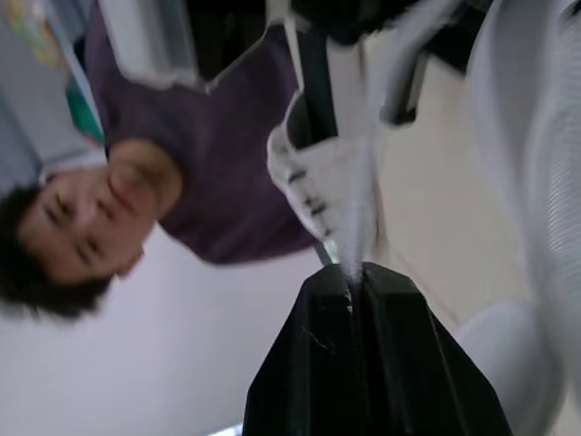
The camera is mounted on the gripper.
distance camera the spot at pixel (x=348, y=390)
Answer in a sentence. From the viewpoint of this photo, the spot at pixel (x=348, y=390) is 6.2 centimetres away.
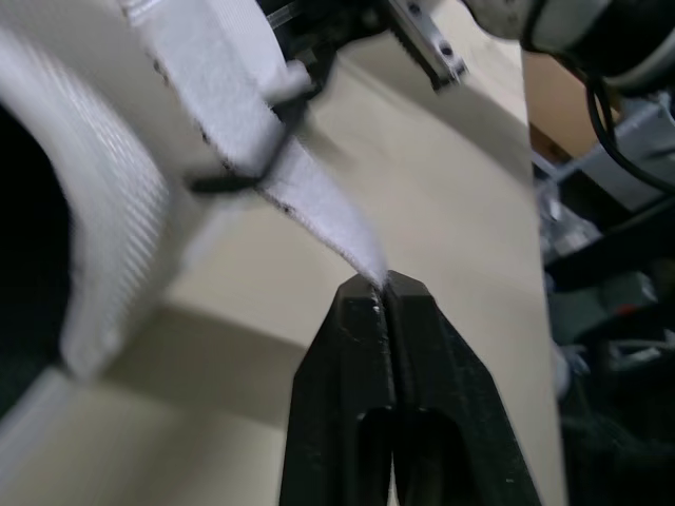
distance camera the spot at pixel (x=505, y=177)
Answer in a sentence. From the viewpoint of this photo, the spot at pixel (x=505, y=177) is 25.2 centimetres away.
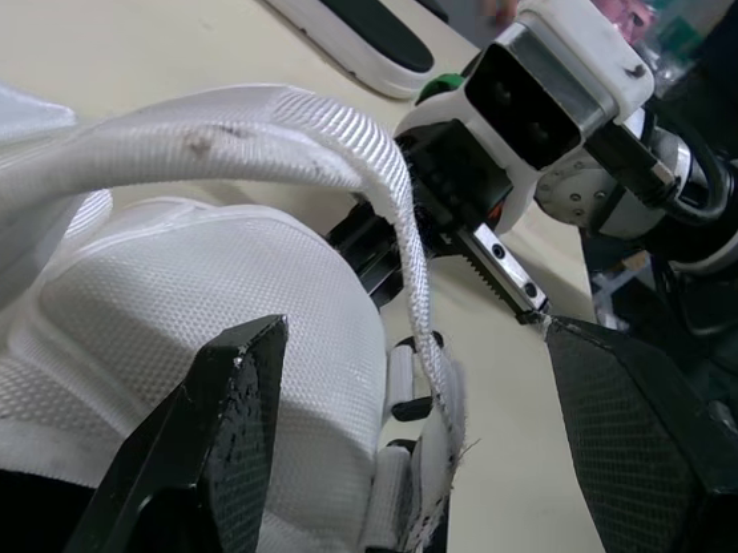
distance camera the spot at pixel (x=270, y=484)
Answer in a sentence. From the viewpoint of this photo, the spot at pixel (x=270, y=484) is 9.6 centimetres away.
